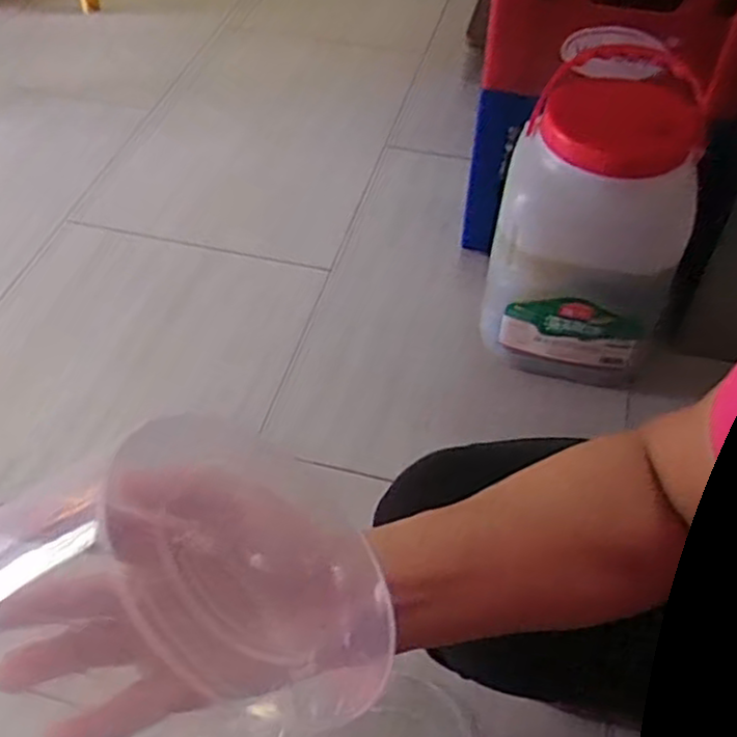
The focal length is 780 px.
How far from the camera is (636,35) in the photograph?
2.673 feet

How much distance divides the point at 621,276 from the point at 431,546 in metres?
0.531

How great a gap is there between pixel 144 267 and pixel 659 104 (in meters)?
0.666

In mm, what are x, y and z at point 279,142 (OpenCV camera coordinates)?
(-148, -375, 1296)

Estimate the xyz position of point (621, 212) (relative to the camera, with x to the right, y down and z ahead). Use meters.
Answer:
(0.249, -0.154, 0.766)

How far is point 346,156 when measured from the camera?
131.9cm

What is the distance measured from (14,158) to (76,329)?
399mm

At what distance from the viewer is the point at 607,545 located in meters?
0.379

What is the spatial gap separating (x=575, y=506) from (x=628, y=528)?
30 mm

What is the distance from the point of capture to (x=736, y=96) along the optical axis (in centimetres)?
80.5

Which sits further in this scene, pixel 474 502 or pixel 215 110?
pixel 215 110

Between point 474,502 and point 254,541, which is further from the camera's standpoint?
point 474,502

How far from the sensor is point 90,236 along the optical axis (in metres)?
1.081

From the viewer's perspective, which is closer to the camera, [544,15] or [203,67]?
[544,15]

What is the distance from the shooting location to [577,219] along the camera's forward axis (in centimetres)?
77.6

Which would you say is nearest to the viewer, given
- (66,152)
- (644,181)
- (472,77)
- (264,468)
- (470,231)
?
(644,181)

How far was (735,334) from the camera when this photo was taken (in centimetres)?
99.6

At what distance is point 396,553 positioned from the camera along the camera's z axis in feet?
1.169

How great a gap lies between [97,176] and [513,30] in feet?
2.321

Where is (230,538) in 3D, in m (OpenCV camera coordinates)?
(-0.059, 0.073, 0.337)

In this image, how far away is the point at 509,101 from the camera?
893 mm

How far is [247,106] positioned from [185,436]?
0.633 m

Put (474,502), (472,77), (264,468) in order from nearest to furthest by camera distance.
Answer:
(474,502), (264,468), (472,77)
